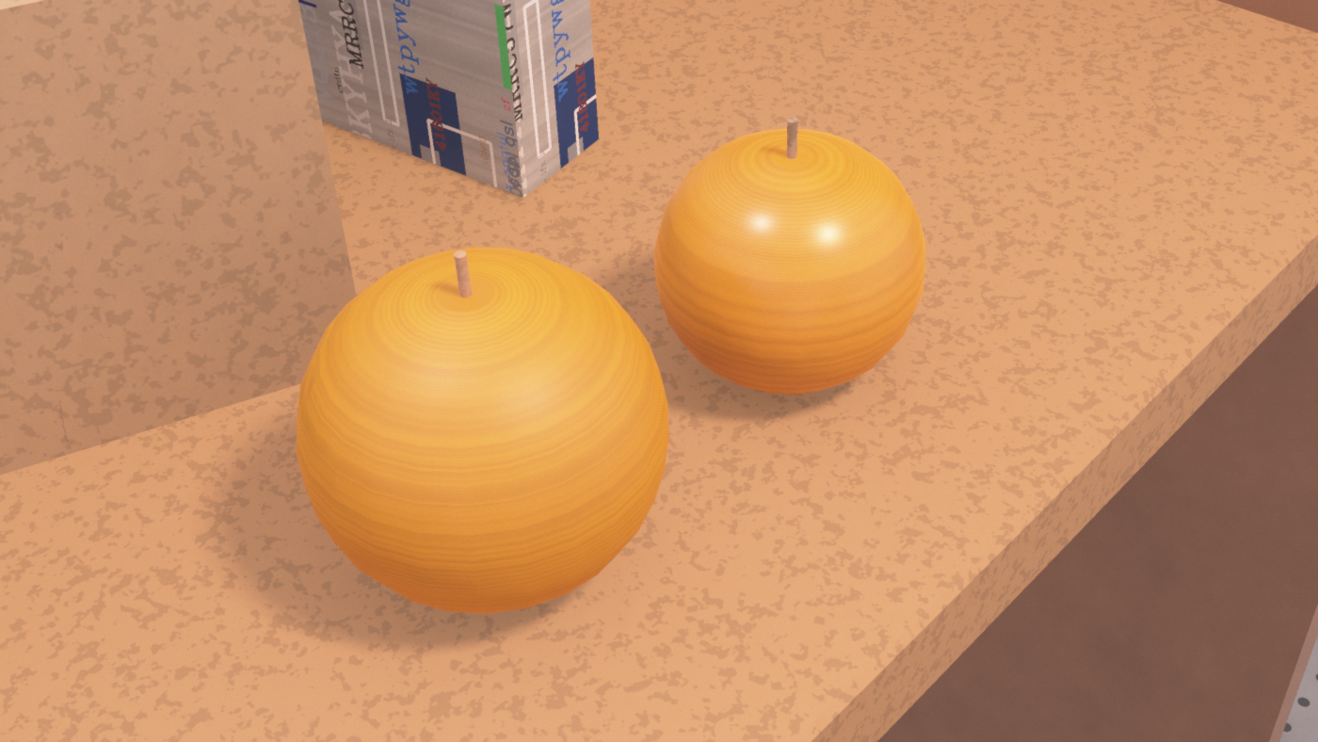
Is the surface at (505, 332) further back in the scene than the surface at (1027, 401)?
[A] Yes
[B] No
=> [B]
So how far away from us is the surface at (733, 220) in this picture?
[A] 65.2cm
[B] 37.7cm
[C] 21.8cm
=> [B]
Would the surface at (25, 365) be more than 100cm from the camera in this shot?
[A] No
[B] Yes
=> [A]
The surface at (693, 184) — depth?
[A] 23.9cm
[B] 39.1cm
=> [B]
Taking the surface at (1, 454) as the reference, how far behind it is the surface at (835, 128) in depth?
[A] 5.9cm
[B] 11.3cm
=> [B]
